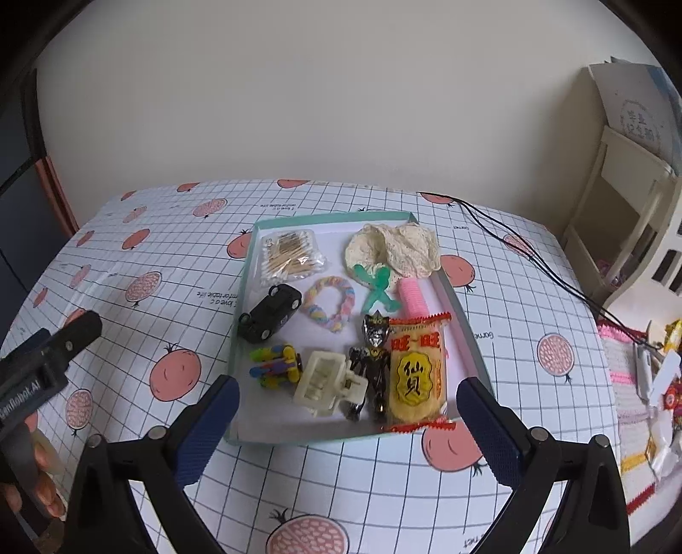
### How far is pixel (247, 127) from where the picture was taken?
Depth: 47.6 centimetres.

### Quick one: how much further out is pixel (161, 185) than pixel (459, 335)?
35.4 centimetres, approximately.

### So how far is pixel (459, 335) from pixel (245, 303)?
They're about 24.0 centimetres apart.

